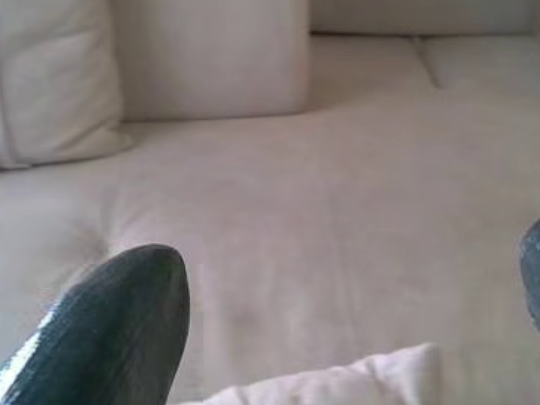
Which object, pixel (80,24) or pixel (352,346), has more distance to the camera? pixel (80,24)
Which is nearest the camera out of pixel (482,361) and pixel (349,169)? pixel (482,361)
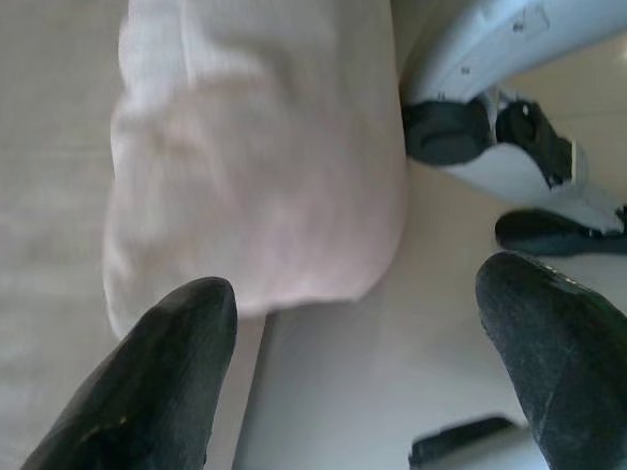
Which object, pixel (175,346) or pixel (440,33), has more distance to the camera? pixel (440,33)
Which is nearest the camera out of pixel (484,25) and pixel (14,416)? pixel (484,25)
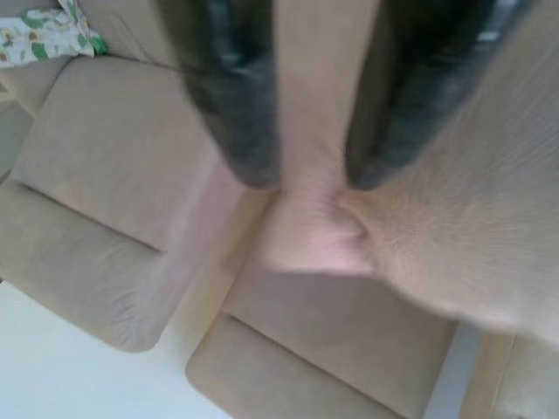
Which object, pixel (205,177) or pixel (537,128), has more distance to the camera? pixel (205,177)
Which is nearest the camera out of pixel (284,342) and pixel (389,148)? pixel (389,148)
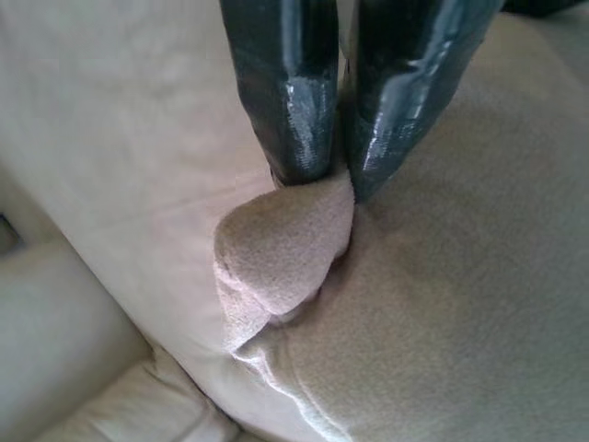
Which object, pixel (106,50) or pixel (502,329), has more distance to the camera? pixel (106,50)
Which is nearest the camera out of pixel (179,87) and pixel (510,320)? pixel (510,320)
